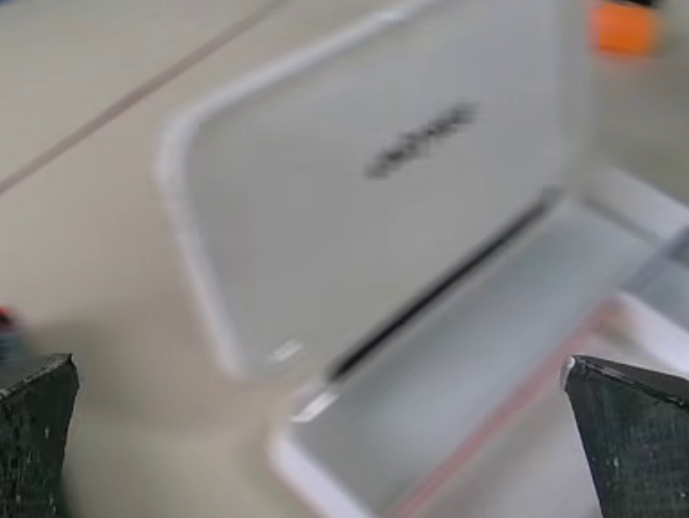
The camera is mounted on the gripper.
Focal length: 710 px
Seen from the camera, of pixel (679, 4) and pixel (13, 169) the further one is pixel (679, 4).
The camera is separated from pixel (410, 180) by 0.231 meters.
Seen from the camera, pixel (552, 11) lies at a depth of 0.265 meters.
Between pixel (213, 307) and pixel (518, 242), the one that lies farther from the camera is pixel (518, 242).
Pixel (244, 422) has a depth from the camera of 0.217 meters.
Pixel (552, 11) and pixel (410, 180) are 0.086 meters apart.
